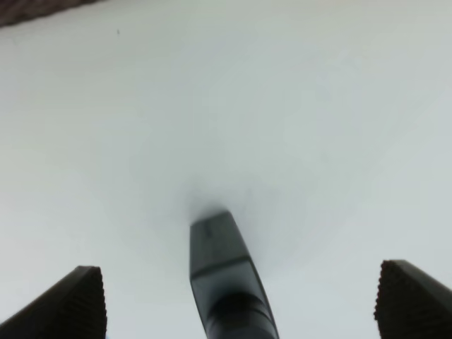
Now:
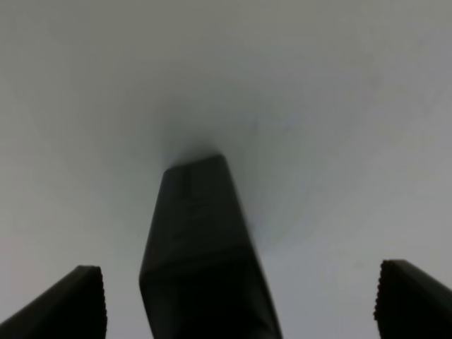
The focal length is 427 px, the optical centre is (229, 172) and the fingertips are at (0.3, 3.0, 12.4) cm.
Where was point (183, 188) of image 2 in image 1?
[205, 234]
